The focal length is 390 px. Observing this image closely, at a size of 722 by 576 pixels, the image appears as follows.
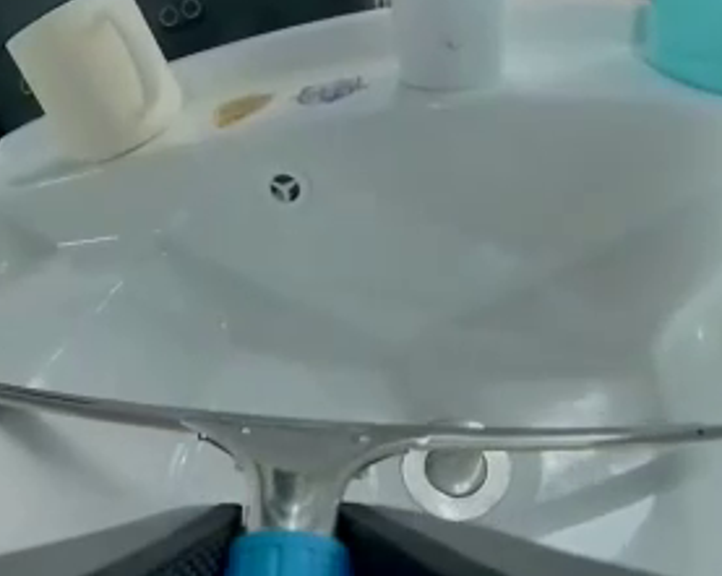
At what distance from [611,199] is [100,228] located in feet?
0.991

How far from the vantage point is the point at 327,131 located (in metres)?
0.182

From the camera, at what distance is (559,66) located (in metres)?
0.178

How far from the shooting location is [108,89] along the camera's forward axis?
7.01 inches

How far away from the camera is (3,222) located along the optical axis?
0.749ft

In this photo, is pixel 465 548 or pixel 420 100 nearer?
pixel 465 548

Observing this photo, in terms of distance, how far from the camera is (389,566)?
0.078 meters

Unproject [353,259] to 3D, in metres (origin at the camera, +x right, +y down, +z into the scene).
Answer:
(-0.004, -0.016, 0.220)

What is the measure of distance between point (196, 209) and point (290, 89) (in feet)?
0.291

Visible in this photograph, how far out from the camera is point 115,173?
8.10 inches

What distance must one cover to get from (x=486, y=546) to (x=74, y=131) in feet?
0.899

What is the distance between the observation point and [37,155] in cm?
24.7

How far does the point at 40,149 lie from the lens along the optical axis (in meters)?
0.251

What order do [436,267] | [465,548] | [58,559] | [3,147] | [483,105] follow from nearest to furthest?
[58,559], [465,548], [483,105], [436,267], [3,147]

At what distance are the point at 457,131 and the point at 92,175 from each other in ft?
0.699

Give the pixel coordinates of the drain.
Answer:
(449, 475)

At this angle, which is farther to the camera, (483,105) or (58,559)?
(483,105)

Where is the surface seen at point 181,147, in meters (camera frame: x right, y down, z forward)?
(-0.097, -0.080, 0.196)
